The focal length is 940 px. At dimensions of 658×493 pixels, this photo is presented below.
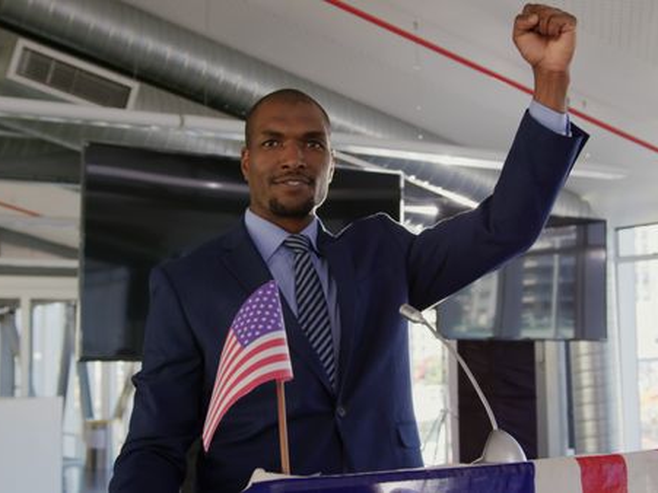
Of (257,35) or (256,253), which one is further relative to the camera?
(257,35)

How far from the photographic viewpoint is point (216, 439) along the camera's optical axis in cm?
159

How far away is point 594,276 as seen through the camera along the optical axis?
7771 millimetres

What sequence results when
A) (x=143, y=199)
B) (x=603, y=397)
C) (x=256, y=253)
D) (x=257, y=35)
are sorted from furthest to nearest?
(x=603, y=397) > (x=257, y=35) > (x=143, y=199) > (x=256, y=253)

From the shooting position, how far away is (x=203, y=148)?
6597 mm

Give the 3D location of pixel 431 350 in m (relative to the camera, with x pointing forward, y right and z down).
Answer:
(10.35, 1.13, 1.15)

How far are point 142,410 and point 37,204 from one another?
11.4 m

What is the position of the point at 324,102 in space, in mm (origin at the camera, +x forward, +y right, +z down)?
(6789, -31, -1040)

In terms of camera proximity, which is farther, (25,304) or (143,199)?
(25,304)

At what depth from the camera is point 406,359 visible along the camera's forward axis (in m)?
1.74

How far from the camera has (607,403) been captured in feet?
29.5

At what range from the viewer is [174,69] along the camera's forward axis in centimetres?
610

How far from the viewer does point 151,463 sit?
1.52 meters

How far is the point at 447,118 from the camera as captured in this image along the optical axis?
293 inches

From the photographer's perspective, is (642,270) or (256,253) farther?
(642,270)

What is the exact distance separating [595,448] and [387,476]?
8.24 meters

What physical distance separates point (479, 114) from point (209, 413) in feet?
20.0

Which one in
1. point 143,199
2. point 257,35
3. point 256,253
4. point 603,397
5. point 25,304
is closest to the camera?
point 256,253

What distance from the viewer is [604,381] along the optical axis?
29.6 ft

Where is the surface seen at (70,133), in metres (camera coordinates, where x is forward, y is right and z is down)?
(6.39, -1.74, -0.76)

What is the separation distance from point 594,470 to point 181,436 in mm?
674

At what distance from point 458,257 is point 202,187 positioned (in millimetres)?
3780

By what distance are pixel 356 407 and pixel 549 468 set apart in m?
0.37
